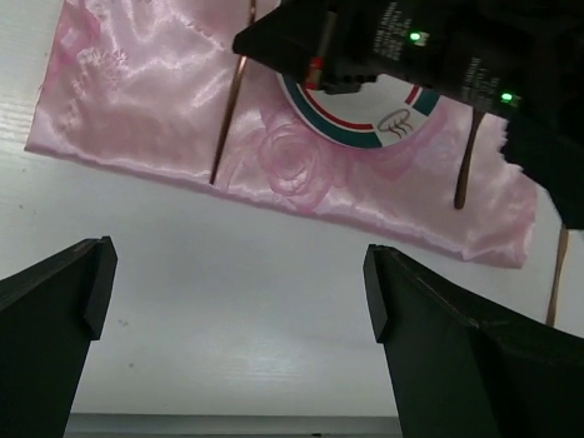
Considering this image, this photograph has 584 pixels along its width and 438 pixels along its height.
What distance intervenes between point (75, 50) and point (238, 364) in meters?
0.321

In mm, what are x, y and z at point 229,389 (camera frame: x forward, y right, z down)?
(482, -62, 166)

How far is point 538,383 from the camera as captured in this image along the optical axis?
0.066 meters

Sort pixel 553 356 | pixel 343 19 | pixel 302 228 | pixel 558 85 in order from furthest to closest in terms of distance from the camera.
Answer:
1. pixel 302 228
2. pixel 343 19
3. pixel 558 85
4. pixel 553 356

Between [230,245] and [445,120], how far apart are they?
27.0cm

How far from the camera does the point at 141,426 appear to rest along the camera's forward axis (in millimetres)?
451

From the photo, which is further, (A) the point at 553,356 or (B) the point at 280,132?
(B) the point at 280,132

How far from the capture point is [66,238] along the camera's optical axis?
1.321ft

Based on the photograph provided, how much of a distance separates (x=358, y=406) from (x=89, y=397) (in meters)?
0.282

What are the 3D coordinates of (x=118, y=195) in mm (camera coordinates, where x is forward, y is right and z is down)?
(415, -151, -20)

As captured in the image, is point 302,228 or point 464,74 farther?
point 302,228

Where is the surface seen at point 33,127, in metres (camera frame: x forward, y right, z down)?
(0.367, -0.203, -0.072)

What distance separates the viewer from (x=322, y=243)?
504 mm

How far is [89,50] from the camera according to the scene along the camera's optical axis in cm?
38.5

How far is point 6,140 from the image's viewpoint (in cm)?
37.4

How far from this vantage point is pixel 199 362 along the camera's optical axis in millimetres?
466

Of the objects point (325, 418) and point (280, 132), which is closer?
point (280, 132)

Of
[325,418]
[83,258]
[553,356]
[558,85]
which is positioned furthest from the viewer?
[325,418]

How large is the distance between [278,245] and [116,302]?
6.27 inches

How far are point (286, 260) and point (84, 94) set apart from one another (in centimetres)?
24.1

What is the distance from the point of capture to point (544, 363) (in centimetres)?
6.5

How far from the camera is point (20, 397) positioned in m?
0.097

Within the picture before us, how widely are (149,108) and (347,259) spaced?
0.250m
